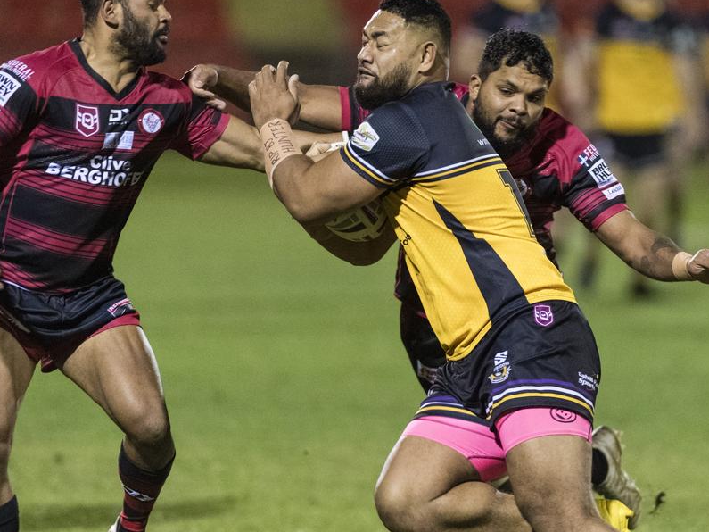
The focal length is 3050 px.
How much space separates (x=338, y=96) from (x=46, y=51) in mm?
1265

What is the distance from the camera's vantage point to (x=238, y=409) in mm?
20453

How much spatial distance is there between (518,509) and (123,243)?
1057 inches

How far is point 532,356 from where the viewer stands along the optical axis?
9.86 metres

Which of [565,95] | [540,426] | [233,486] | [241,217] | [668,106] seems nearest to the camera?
[540,426]

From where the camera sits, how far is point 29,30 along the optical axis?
58.8m

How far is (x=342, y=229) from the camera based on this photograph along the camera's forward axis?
11.0 m

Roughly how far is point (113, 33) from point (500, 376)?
7.27 ft

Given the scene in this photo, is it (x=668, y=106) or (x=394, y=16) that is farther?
(x=668, y=106)

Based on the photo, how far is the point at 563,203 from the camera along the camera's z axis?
11.2m

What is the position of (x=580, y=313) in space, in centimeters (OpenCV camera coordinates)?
(75, 16, 1020)

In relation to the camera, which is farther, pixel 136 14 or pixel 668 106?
pixel 668 106

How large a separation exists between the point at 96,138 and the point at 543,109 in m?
1.63

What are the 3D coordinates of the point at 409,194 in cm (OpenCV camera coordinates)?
(19, -24, 1024)

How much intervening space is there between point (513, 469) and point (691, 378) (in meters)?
12.9

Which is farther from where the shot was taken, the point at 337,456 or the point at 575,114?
the point at 575,114

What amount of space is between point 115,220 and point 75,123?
24.9 inches

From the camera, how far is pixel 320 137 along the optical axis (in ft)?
38.3

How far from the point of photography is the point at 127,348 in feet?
37.2

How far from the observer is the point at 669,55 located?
29.7 m

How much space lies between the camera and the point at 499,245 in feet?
33.1

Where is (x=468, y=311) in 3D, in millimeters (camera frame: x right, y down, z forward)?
(377, 152, 10075)

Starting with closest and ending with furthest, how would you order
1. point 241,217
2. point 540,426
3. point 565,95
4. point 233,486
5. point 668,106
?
point 540,426
point 233,486
point 668,106
point 565,95
point 241,217
